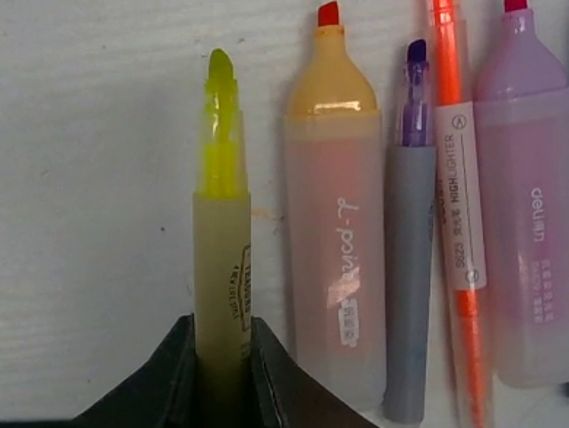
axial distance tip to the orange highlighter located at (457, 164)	0.024 m
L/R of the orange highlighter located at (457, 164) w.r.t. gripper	Right
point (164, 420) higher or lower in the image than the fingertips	Lower
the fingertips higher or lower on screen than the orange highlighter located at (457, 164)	Lower
